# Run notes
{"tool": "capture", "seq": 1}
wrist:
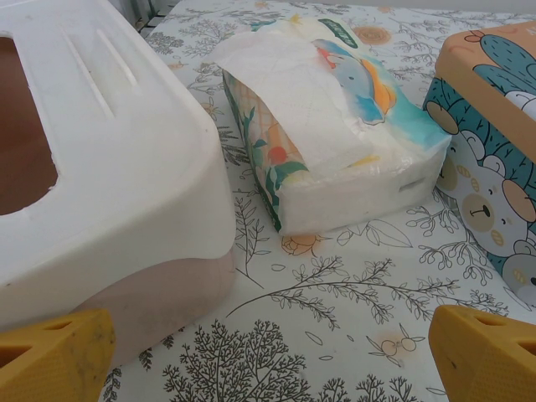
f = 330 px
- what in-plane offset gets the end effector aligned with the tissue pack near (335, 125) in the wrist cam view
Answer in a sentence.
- Correction is 0.027 metres right and 0.041 metres up.
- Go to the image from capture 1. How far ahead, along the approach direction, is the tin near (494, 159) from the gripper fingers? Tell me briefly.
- Around 0.078 metres forward.
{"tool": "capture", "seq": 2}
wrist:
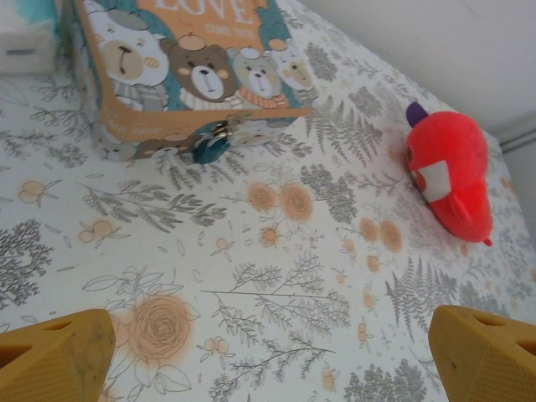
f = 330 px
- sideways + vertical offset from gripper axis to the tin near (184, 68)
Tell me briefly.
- Approximately 0.056 metres left and 0.058 metres up.
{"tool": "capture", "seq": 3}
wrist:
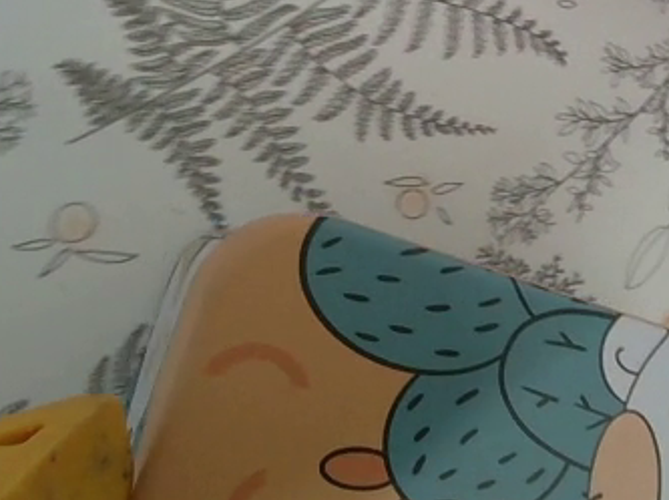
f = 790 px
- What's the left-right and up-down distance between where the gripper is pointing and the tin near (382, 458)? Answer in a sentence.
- Adjust 0.006 metres left and 0.012 metres down.
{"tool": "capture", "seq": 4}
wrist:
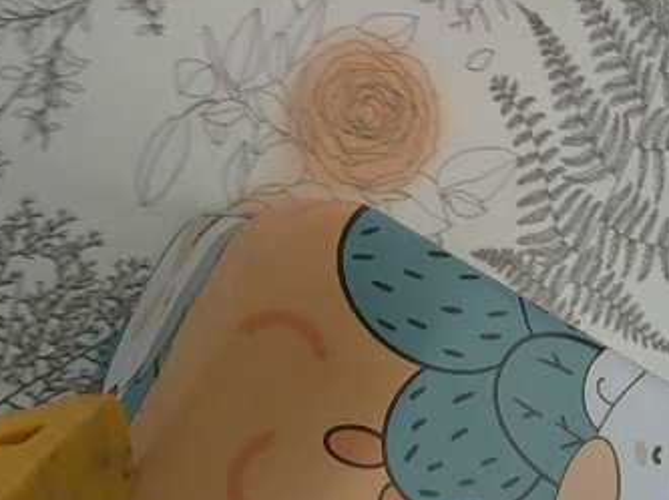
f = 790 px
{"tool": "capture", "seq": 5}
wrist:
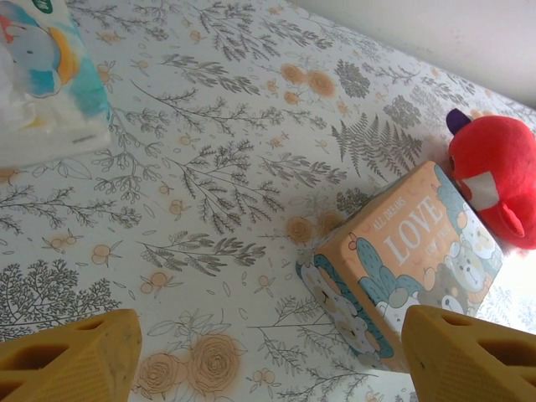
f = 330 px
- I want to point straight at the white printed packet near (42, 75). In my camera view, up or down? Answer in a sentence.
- Move the hand up.
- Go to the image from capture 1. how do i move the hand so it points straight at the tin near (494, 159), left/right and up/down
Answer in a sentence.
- Jog 0.105 metres right and 0.024 metres up.
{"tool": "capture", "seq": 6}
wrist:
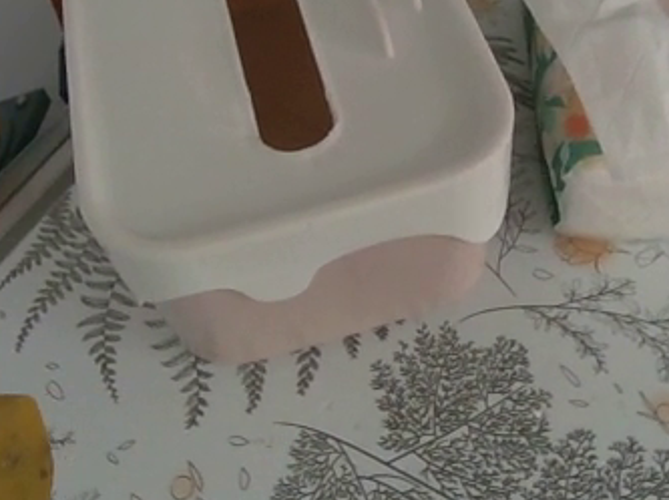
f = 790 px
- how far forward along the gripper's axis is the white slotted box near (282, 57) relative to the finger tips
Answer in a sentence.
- It's 0.170 metres.
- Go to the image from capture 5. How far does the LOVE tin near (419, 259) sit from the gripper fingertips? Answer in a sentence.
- The LOVE tin near (419, 259) is 0.230 metres away.
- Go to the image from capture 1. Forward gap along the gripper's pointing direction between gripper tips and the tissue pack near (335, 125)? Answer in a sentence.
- It's 0.070 metres.
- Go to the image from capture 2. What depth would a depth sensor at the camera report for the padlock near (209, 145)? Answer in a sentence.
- It's roughly 0.264 metres from the lens.
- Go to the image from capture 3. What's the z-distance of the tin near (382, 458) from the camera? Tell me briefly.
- Roughly 0.105 metres.
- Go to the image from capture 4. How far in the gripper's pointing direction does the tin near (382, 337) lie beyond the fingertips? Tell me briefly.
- Approx. 0.018 metres.
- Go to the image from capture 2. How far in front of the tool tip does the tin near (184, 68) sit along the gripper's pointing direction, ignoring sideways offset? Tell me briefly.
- 0.163 metres.
